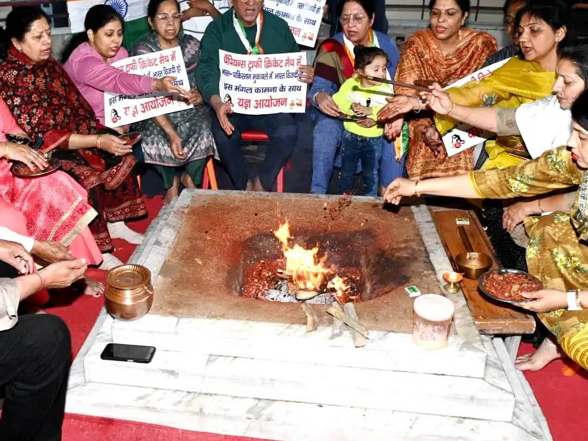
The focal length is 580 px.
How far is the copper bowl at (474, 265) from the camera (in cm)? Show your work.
Edges: (454, 263), (493, 263)
Real size across the line of sight ≈ 23.2 cm
Size in the image = 493 - 454 = 39 px
Depth = focal length × real size / size in the image = 580 × 23.2 / 39 = 345.0 cm
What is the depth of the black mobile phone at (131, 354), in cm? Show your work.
Edges: (102, 351), (154, 355)
Real size across the line of sight ≈ 26.4 cm
Size in the image = √((154 - 102)² + (355 - 351)²) = 52 px
Depth = focal length × real size / size in the image = 580 × 26.4 / 52 = 294.5 cm
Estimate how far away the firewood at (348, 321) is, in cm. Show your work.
Edges: (329, 307), (368, 335)
Real size across the line of sight ≈ 23.9 cm
Size in the image = √((368 - 329)² + (335 - 307)²) = 48 px
Depth = focal length × real size / size in the image = 580 × 23.9 / 48 = 288.8 cm
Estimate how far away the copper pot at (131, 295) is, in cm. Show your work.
Edges: (128, 263), (128, 320)
Real size across the line of sight ≈ 29.0 cm
Size in the image = 320 - 263 = 57 px
Depth = focal length × real size / size in the image = 580 × 29.0 / 57 = 295.1 cm
